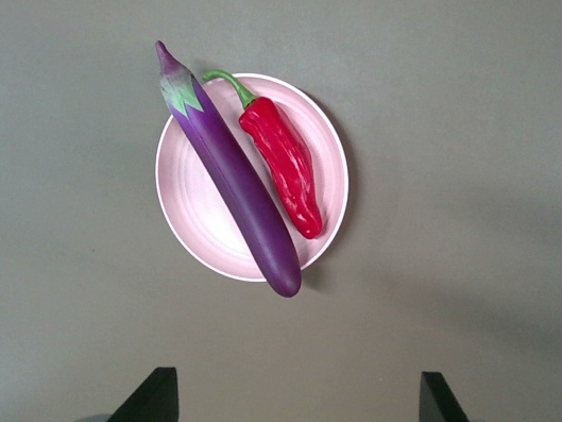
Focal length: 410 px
[request] What is the remaining forward travel for the fingers to reach the purple eggplant? Use mm.
[reply] ~210mm
[request] Which way to the pink plate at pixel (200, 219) from the tool tip, left or right?
[reply] Left
[request] What distance lies between the red chili pepper and the tips of the gripper? Use mm.
[reply] ~248mm
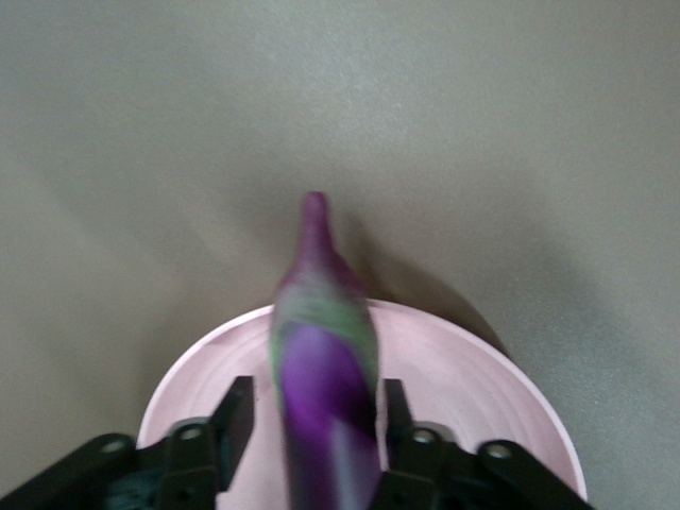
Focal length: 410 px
[request] What is the remaining forward travel for the fingers to reach the pink plate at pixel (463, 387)? Use mm.
[reply] ~19mm
[request] Which way to the pink plate from the tool tip, left or right?
[reply] Right
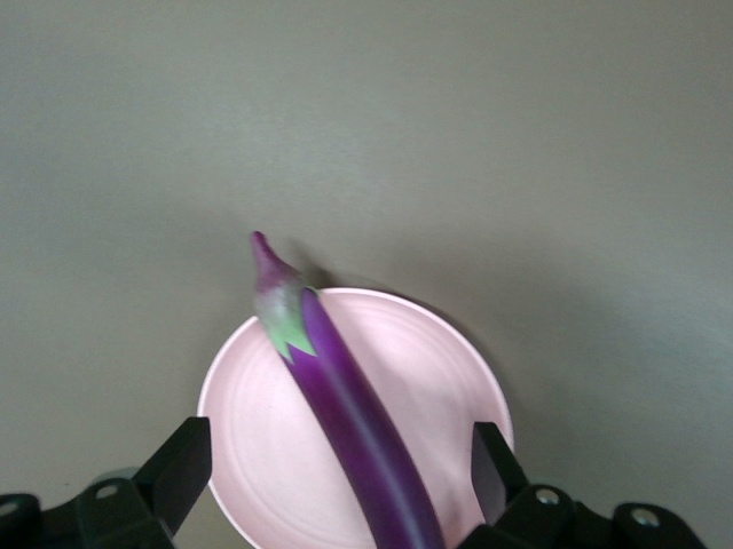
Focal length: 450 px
[request] What is the remaining forward travel for the fingers to reach the pink plate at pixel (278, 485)? Use mm.
[reply] ~136mm
[request] Which way to the pink plate from the tool tip, left or right?
[reply] Left
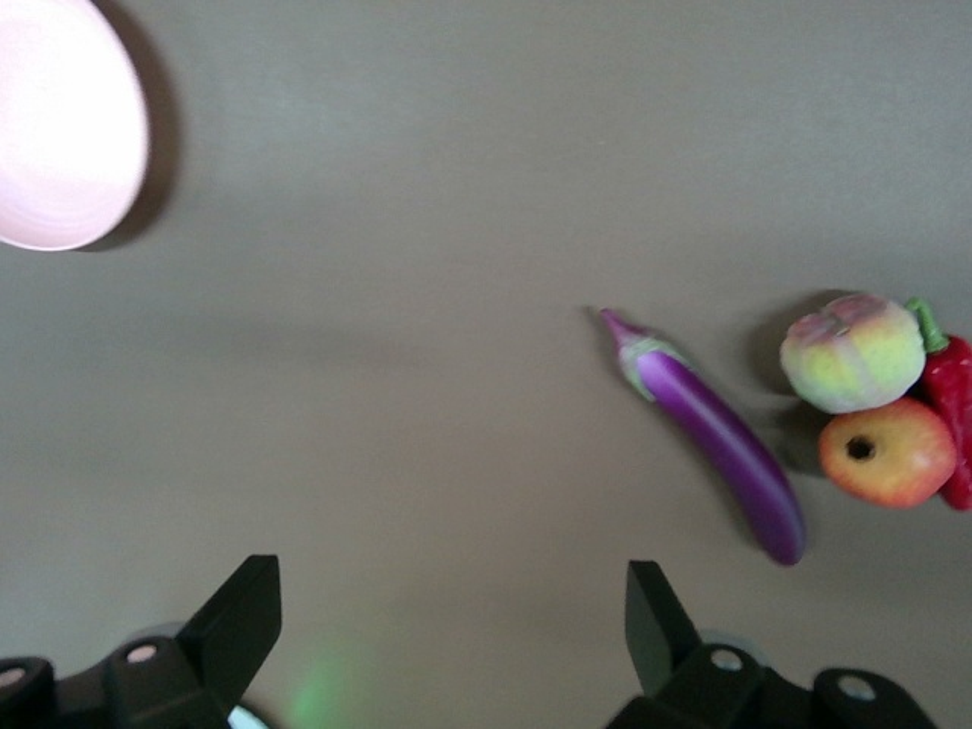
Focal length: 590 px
[request] What is the remaining forward travel for the fingers to reach the purple eggplant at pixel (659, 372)? Use mm.
[reply] ~248mm
[request] Which way to the red chili pepper from the tool tip, left or right?
[reply] Right
